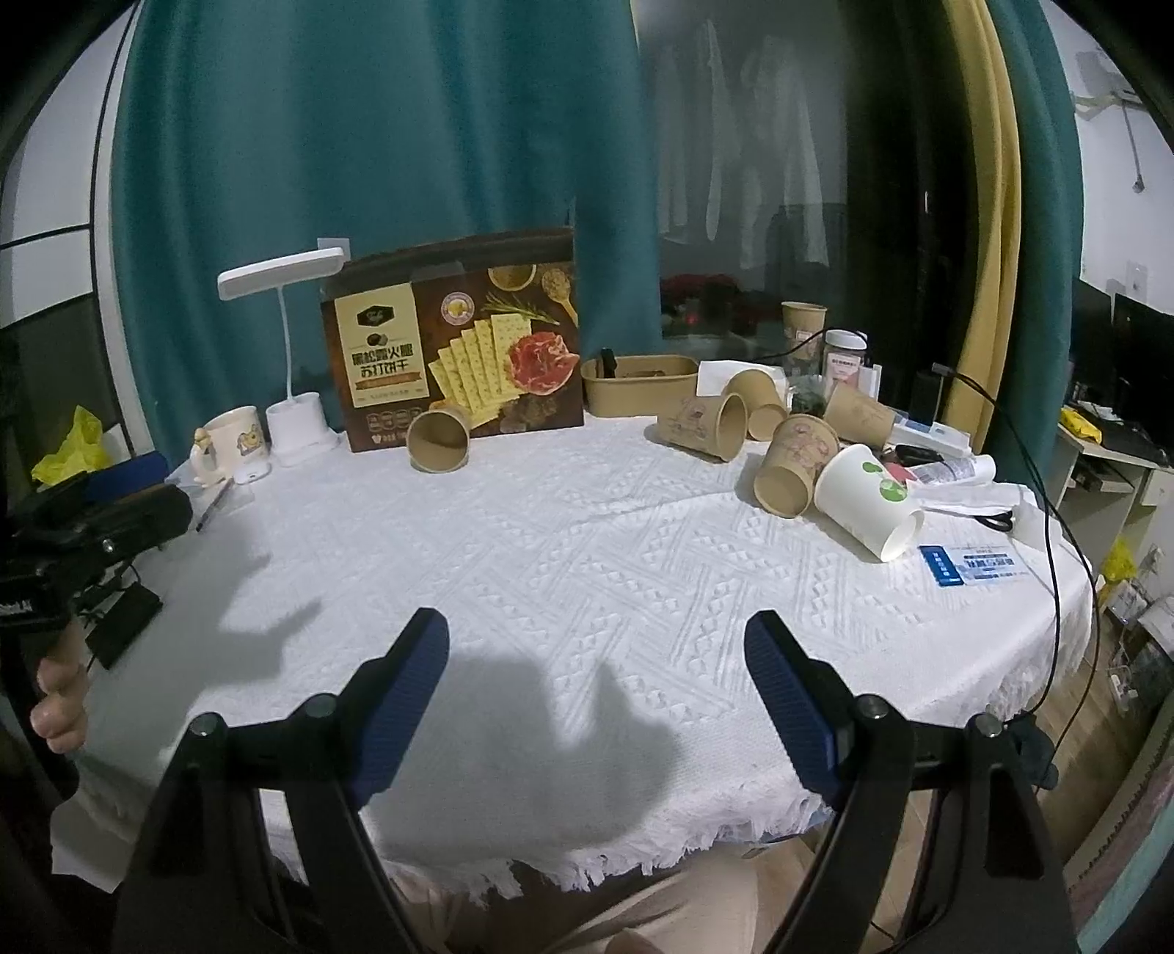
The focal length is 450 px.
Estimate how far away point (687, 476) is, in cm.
46.1
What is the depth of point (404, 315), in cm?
49.0
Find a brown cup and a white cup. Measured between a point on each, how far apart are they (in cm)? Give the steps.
Brown cup: pixel (711, 425), depth ~ 45.6 cm
White cup: pixel (230, 445), depth ~ 49.7 cm
Difference across the image ~ 65.6 cm
Depth difference = 49.7 - 45.6 = 4.1 cm
Total distance = sqrt(difference across the image**2 + depth difference**2) = sqrt(65.6**2 + 4.1**2) = 65.7 cm
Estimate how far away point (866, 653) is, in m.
0.244
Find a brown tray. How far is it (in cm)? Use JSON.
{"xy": [650, 385], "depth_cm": 59.1}
